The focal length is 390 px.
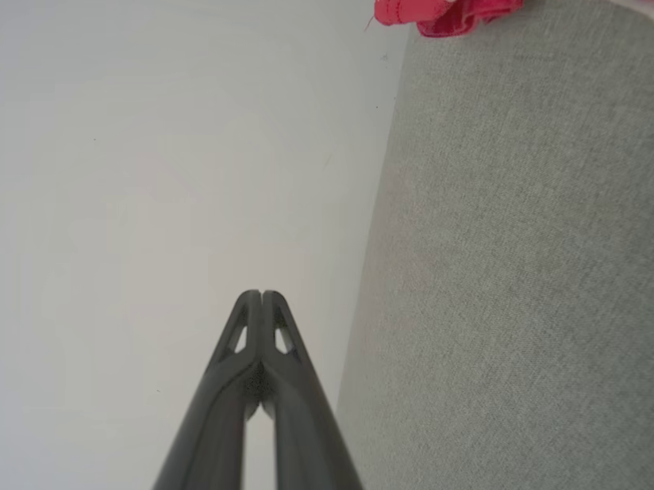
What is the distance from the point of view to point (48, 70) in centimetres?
43.3

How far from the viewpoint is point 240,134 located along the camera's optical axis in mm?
527

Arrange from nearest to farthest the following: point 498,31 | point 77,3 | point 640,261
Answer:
point 640,261, point 498,31, point 77,3

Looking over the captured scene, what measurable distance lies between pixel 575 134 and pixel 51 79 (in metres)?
0.55

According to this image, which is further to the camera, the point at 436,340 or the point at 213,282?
the point at 213,282

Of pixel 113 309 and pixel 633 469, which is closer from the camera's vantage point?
pixel 633 469

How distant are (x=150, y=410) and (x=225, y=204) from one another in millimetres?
430

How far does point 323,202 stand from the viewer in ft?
1.94

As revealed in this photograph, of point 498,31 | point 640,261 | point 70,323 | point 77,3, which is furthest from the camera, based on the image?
point 70,323

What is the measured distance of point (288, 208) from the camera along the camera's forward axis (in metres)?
0.58

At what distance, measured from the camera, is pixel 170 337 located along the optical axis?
630 millimetres

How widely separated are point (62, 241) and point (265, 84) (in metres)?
0.38

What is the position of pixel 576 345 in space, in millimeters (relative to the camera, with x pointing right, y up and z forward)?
(96, -39, 170)

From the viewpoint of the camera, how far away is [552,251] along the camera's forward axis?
182mm

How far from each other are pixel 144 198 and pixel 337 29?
0.35 metres

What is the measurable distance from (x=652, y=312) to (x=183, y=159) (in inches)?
19.97

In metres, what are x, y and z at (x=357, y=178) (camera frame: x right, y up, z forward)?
(0.044, 0.099, 0.595)

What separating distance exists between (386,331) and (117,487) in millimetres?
764

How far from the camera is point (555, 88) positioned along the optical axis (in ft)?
0.58

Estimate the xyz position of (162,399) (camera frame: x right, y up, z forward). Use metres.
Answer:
(-0.299, -0.284, 0.682)

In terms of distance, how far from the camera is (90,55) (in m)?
0.44

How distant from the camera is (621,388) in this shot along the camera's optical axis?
0.15m

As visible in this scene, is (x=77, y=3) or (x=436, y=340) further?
(x=77, y=3)
